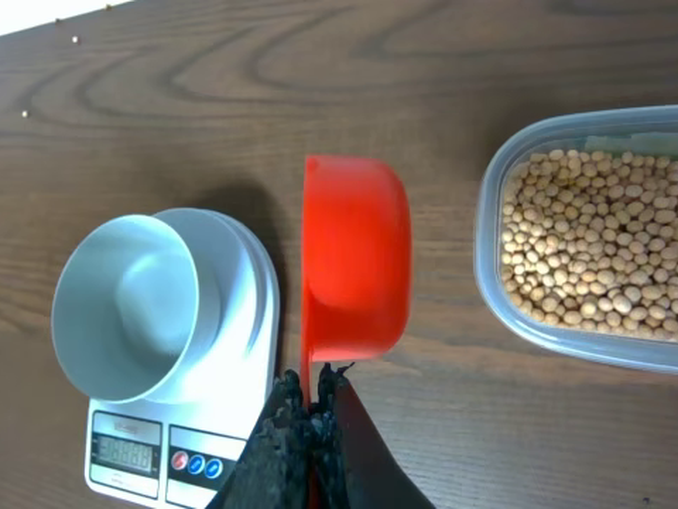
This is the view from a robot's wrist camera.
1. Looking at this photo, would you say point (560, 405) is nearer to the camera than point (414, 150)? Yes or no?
yes
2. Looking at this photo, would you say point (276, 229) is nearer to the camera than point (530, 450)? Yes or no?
no
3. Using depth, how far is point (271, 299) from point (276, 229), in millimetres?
61
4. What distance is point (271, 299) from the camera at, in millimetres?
319
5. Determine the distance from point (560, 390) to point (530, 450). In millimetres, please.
39
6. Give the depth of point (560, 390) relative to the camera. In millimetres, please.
278
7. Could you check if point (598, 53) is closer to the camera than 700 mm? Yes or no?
yes
